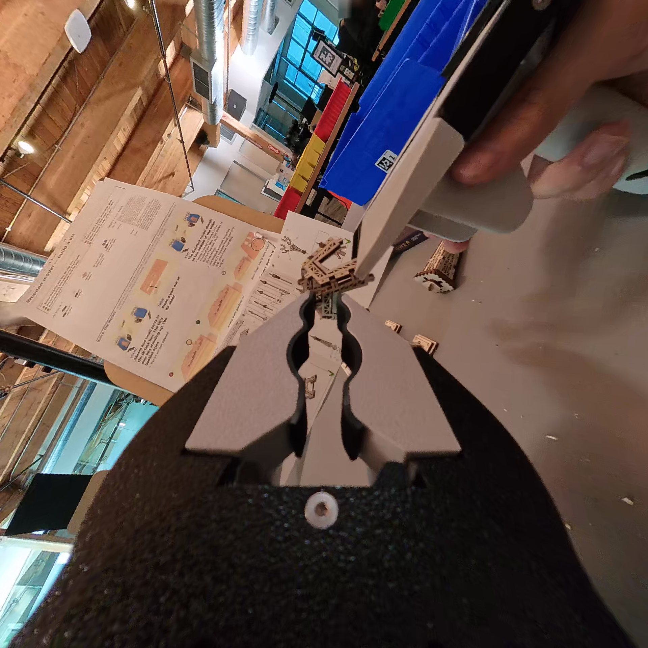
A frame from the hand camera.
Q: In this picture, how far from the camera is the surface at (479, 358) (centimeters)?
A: 18.4 centimeters.
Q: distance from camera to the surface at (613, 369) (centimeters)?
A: 12.2 centimeters.
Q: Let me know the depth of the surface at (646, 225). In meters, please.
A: 0.134 meters.
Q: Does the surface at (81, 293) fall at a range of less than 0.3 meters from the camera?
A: No.
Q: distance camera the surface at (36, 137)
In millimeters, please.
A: 3001 millimeters.
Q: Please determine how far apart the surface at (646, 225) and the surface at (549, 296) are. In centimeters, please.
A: 4.9 centimeters.
